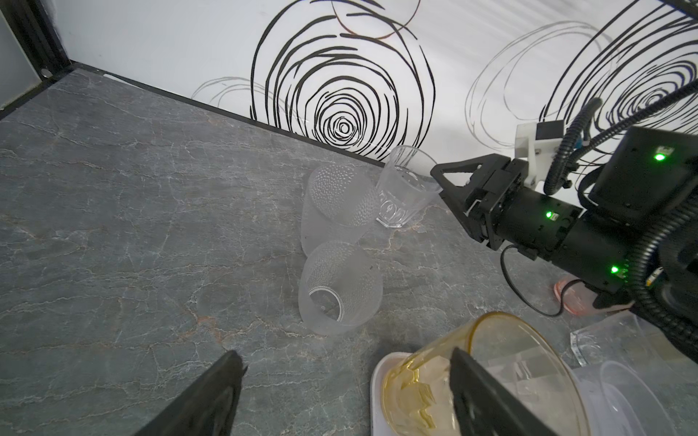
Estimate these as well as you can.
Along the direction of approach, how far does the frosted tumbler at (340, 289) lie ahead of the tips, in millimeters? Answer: ~156 millimeters
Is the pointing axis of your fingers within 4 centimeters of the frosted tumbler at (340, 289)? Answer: no
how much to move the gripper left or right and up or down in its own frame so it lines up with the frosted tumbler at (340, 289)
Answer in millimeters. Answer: left by 5 millimeters and down by 103 millimeters
